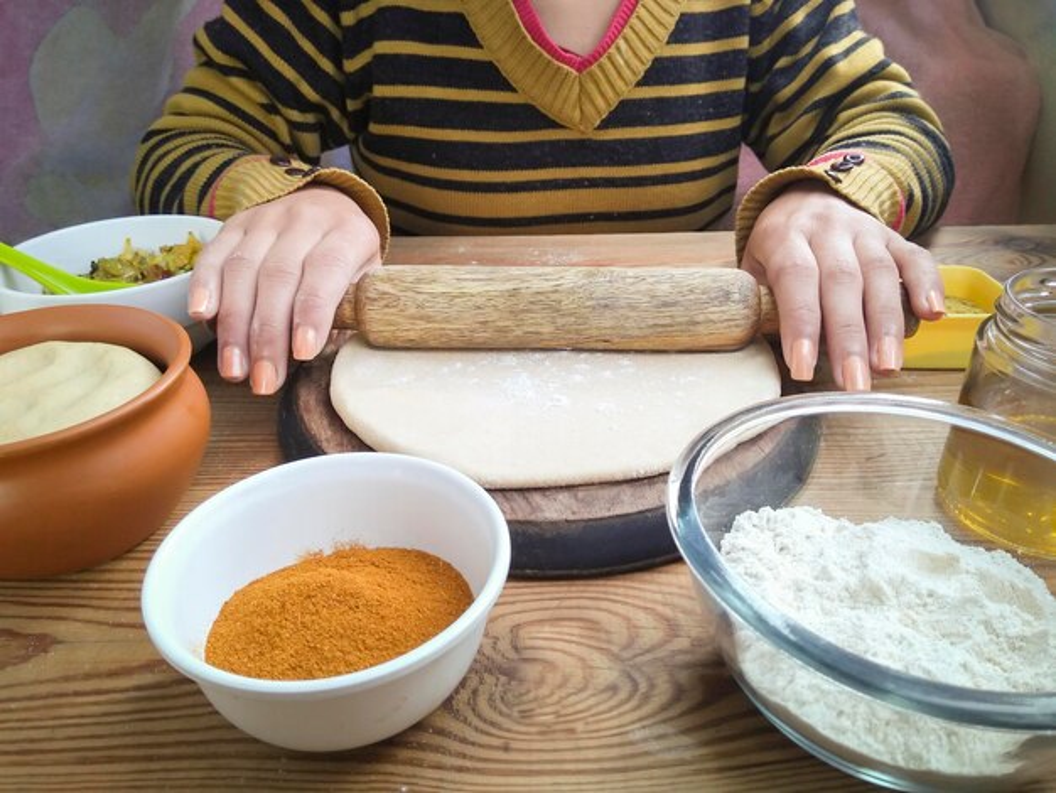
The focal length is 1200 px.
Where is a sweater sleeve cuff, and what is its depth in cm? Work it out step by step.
Pixel: (287, 181)
Edges: (216, 181), (383, 203)
Span in pixels = √((383 - 216)² + (203 - 181)²) = 168 px
Physical span ≈ 10.0 cm
Distance from the camera = focal length · physical span / span in pixels = 1200 · 10.0 / 168 = 71.4 cm
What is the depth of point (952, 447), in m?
0.507
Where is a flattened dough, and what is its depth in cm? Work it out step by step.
Pixel: (544, 407)
Edges: (334, 407), (780, 390)
Span in pixels = √((780 - 334)² + (407 - 390)²) = 446 px
Physical span ≈ 21.3 cm
Distance from the camera = focal length · physical span / span in pixels = 1200 · 21.3 / 446 = 57.3 cm
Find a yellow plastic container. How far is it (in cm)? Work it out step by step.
Pixel: (955, 323)
Edges: (925, 368), (982, 272)
Span in pixels = √((982 - 925)² + (368 - 272)²) = 112 px
Physical span ≈ 5.8 cm
Distance from the camera = focal length · physical span / span in pixels = 1200 · 5.8 / 112 = 62.1 cm
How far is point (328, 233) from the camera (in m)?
0.655
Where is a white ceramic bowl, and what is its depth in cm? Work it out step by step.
Pixel: (328, 523)
Edges: (152, 638), (506, 534)
Span in pixels = √((506 - 152)² + (638 - 534)²) = 369 px
Physical span ≈ 14.2 cm
Distance from the camera = focal length · physical span / span in pixels = 1200 · 14.2 / 369 = 46.2 cm
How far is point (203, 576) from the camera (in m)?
0.458
